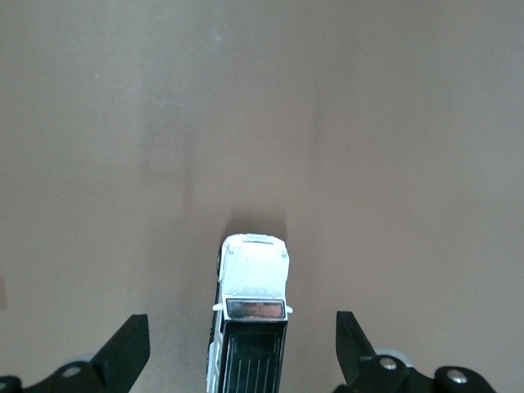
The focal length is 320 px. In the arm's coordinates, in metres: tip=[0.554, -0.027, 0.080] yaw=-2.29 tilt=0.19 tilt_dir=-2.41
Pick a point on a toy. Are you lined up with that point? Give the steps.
Toy: at (252, 319)
Going straight down, the gripper lands at: (234, 281)
Error right in the image ≈ 0.011 m
Error up in the image ≈ -0.023 m
Image right, in the arm's axes = (cos(yaw), sin(yaw)) = (cos(-2.29), sin(-2.29)) = (-0.659, -0.752)
Image up, in the arm's axes = (-sin(yaw), cos(yaw)) = (0.752, -0.659)
Move = error right × image right + error up × image up = 0.011 × (-0.659, -0.752) + (-0.023) × (0.752, -0.659) = (-0.025, 0.007) m
Goal = tip + move = (0.554, -0.027) + (-0.025, 0.007) = (0.529, -0.020) m
Length of the move = √((-0.025)² + 0.007²) = 0.026 m
Lined up (within 0.02 m)? 0.026 ≥ 0.02, so no
